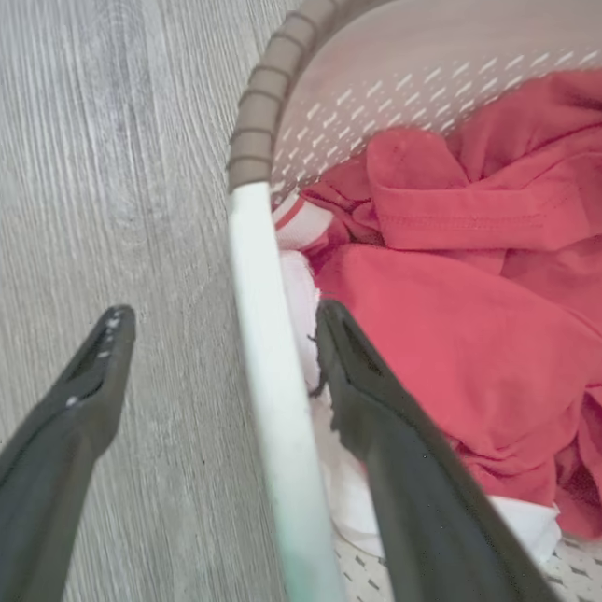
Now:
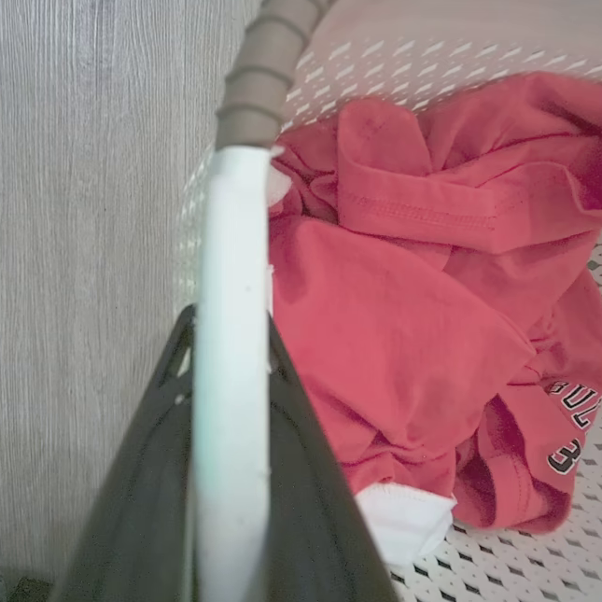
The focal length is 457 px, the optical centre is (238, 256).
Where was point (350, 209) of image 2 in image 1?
moved
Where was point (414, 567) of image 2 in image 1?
out of view
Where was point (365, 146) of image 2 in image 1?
moved
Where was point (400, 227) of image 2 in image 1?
moved
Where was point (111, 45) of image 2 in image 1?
[161, 179]
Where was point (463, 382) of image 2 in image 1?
moved
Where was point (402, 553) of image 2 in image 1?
out of view
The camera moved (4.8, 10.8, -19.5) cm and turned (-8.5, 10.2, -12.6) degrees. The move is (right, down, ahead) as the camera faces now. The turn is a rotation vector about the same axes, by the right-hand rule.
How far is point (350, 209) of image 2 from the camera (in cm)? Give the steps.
Match in image 1: it moved, so can't triangulate
Estimated depth ~ 18.1 cm
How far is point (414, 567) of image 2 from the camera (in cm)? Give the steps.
Match in image 1: out of view, so can't triangulate
Estimated depth ~ 19.7 cm
